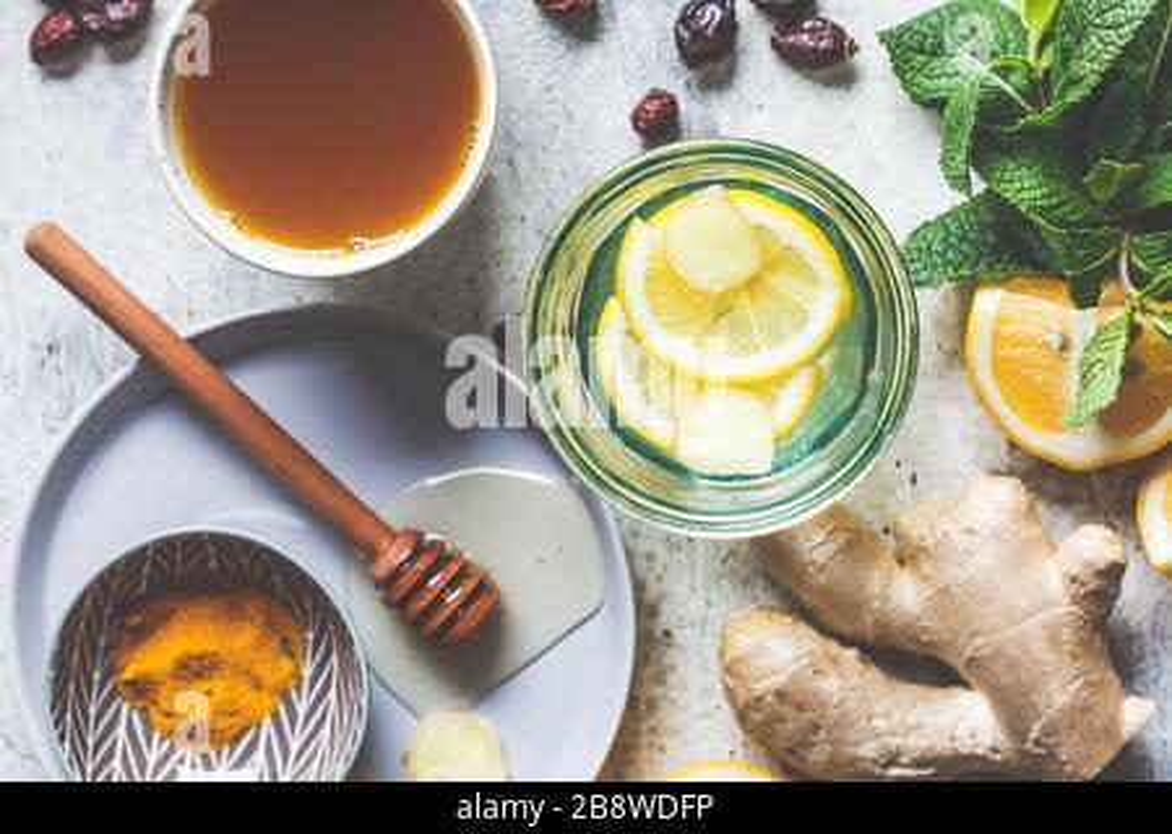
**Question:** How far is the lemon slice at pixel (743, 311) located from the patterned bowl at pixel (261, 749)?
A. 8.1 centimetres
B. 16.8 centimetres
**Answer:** B.

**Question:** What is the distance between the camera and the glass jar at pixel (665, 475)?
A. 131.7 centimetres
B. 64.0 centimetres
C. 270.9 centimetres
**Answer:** B.

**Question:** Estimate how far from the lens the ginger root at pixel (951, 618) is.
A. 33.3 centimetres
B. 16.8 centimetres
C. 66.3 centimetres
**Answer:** C.

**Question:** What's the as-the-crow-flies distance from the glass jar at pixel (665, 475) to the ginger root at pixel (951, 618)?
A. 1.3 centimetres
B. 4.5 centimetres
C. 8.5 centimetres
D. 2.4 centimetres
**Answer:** C.

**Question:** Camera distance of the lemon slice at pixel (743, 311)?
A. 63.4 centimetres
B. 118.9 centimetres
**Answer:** A.

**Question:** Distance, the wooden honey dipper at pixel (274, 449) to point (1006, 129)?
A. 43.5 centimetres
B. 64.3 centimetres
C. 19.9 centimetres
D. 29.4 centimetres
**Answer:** C.

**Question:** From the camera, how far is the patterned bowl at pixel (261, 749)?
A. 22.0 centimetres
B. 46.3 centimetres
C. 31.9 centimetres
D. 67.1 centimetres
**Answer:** D.

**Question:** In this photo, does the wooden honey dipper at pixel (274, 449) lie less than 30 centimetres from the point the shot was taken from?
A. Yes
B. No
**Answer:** B.

